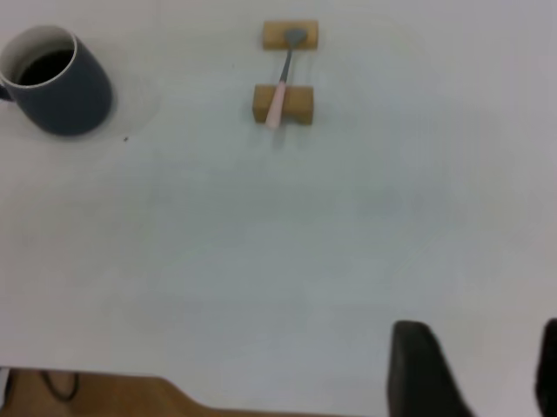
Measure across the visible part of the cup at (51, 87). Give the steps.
True size ≈ 9.9 cm
Opposite edges: (28, 118), (84, 44)
Size in pixels = √((84 - 28)² + (118 - 44)²) = 93 px
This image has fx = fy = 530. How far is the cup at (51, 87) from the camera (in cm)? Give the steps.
Depth = focal length × true size / size in pixels = 530 × 9.9 / 93 = 56.4 cm
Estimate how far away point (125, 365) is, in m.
0.498
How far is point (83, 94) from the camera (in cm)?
57.1
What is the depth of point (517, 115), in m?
0.575
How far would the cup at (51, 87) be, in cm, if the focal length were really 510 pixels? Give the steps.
Depth = focal length × true size / size in pixels = 510 × 9.9 / 93 = 54.3 cm
